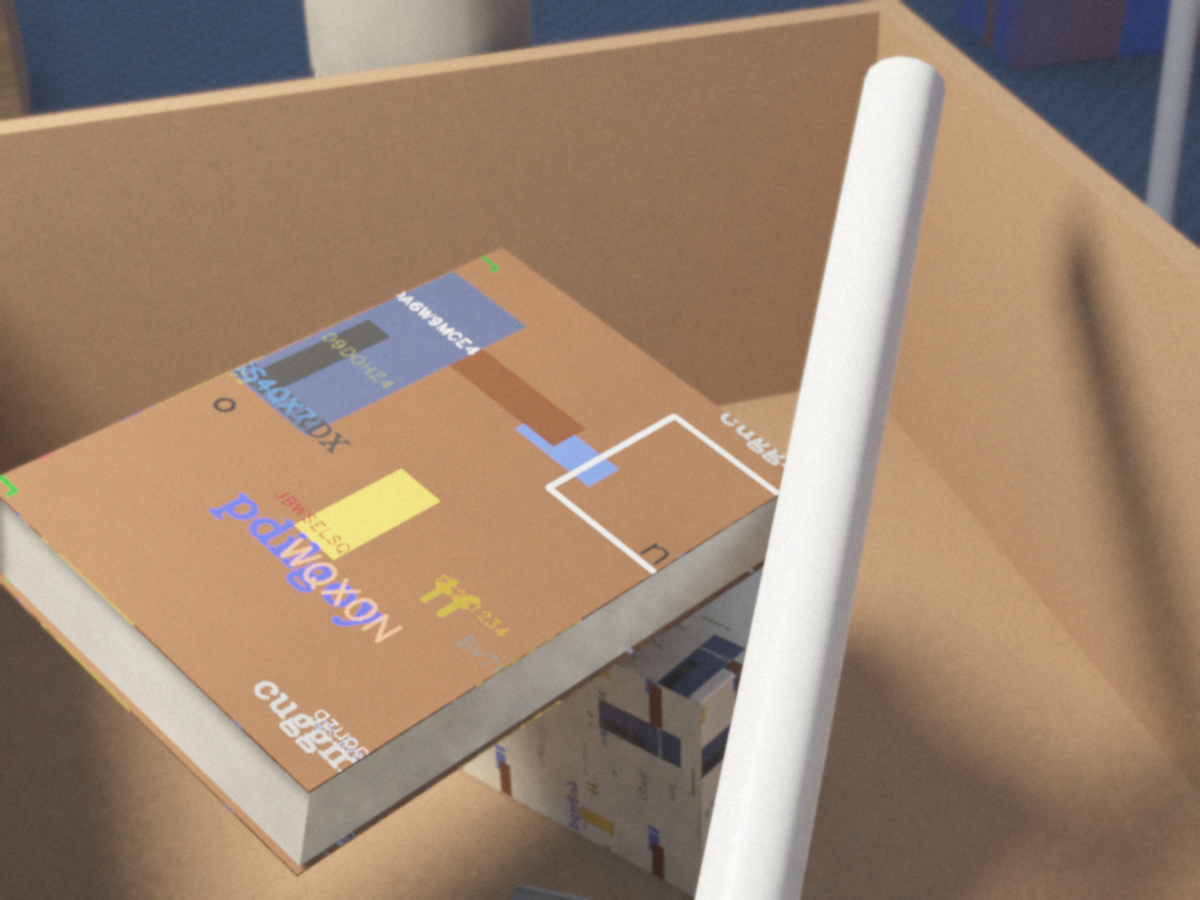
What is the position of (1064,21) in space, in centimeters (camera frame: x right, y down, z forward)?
(61.3, -56.6, 275.5)

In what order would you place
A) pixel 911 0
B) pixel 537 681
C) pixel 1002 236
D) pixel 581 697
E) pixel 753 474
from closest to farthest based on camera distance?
1. pixel 537 681
2. pixel 753 474
3. pixel 581 697
4. pixel 1002 236
5. pixel 911 0

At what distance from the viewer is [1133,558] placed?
691 mm

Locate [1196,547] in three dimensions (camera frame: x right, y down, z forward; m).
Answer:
(0.186, 0.030, 0.650)

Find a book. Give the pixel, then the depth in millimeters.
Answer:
(386, 545), 535 millimeters

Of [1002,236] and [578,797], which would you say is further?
[1002,236]

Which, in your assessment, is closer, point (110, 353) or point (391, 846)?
point (391, 846)

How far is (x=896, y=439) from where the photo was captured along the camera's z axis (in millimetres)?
862

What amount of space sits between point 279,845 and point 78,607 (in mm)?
81

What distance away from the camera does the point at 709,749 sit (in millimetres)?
613

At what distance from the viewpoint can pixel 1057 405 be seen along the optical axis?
28.55 inches

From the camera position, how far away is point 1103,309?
2.232ft

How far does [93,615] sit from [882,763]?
0.946ft

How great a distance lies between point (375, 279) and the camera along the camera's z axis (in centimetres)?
80.9

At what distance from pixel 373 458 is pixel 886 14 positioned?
0.349 meters

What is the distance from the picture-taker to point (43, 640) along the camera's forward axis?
0.762 metres

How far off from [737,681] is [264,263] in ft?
0.924

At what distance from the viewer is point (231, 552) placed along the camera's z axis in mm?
523
